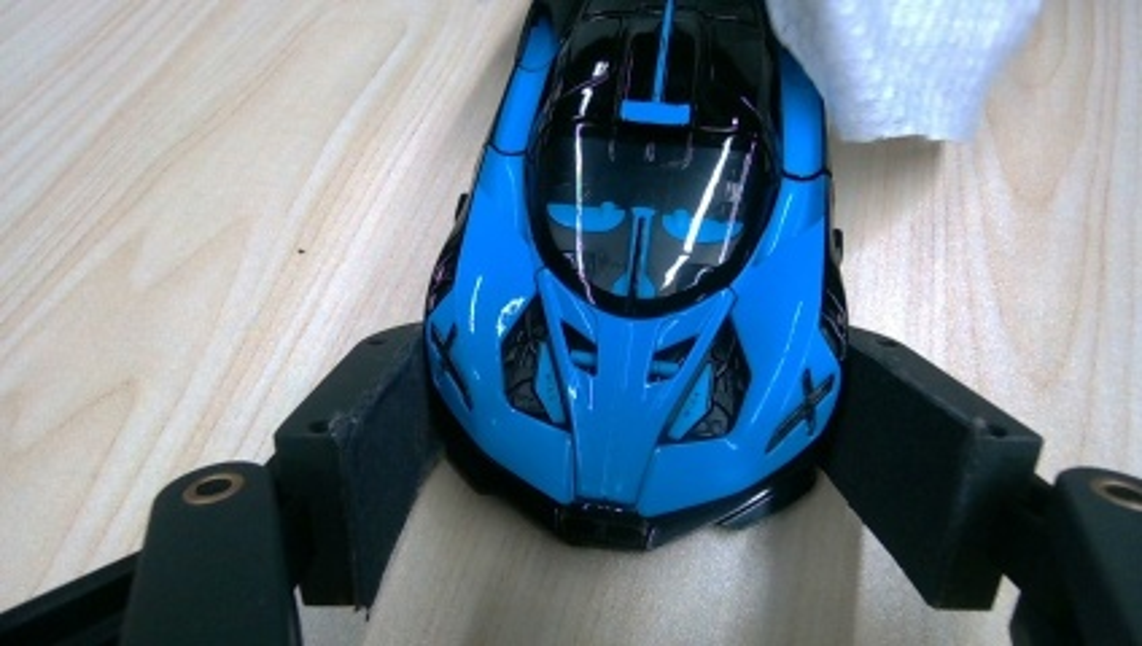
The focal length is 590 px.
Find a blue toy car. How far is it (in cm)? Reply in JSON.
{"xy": [636, 329], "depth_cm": 8.4}
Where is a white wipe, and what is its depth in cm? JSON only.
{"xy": [900, 60], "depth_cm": 10.6}
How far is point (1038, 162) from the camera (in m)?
0.131
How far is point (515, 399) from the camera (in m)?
0.083
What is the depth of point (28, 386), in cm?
11.8
